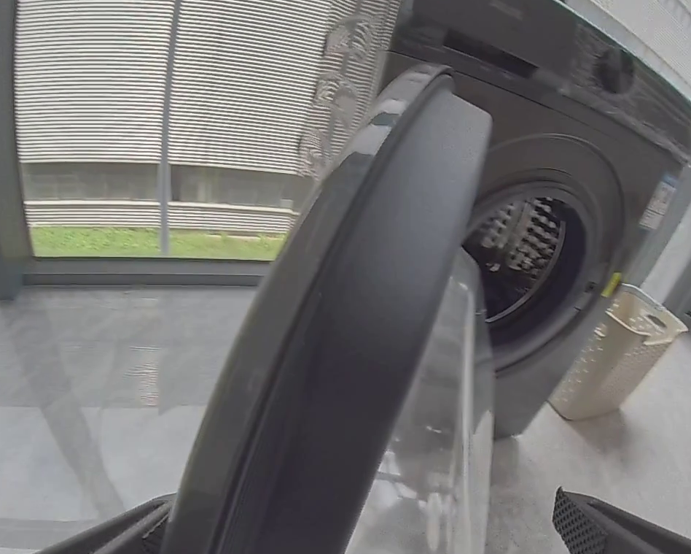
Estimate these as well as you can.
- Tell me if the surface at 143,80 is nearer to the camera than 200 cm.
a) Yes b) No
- a
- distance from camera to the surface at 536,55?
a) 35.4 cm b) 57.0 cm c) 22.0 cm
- a
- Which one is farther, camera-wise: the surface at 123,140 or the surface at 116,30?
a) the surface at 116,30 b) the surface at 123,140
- b
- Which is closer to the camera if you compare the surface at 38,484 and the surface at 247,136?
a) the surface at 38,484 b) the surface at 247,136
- a
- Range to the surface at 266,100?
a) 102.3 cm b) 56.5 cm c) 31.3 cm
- a
